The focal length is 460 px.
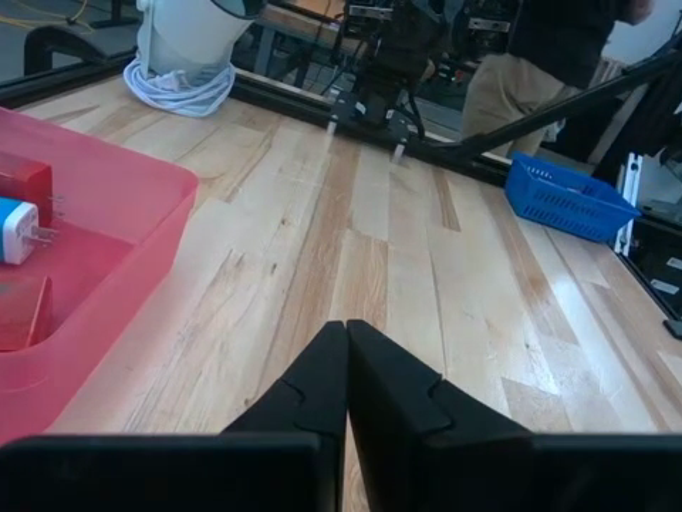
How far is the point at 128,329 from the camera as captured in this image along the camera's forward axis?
26.5 cm

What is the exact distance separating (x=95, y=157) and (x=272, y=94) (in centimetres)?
45.8

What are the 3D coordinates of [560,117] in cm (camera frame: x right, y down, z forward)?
(31.5, -20.0, 68.7)

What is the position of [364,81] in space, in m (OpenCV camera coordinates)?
(0.033, -0.257, 0.686)

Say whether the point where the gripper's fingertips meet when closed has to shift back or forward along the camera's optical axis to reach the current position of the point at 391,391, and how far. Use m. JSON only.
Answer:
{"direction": "back", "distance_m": 0.040}

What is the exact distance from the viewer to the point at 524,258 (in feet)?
1.76

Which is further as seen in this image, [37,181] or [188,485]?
[37,181]

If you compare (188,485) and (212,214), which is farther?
(212,214)

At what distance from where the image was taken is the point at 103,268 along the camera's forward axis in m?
0.30

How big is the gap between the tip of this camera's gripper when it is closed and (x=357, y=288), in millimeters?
269

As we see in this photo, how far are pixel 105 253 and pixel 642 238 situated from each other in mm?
770

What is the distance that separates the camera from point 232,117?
2.048ft

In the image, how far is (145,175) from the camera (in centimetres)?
30.5

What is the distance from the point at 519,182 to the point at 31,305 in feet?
1.90

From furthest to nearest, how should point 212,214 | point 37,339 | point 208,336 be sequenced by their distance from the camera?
point 212,214, point 208,336, point 37,339

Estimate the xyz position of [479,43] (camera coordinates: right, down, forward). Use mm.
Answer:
(151, -233, 516)

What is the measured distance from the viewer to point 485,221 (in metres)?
0.59

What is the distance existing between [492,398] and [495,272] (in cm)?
18.9

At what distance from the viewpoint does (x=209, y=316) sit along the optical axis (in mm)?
296

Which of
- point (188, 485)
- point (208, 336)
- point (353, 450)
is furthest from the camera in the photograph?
point (208, 336)

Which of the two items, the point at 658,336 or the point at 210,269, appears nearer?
the point at 210,269

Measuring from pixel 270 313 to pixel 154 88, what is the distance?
0.40 metres

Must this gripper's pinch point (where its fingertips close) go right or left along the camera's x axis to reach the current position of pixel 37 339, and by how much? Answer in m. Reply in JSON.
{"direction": "left", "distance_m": 0.149}

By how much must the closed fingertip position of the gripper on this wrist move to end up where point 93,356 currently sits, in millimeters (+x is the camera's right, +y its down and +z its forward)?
(-129, 31, 115)

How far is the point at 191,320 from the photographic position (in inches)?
11.29

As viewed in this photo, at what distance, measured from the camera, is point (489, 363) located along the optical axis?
35.2 centimetres

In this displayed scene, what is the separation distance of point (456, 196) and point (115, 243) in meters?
0.45
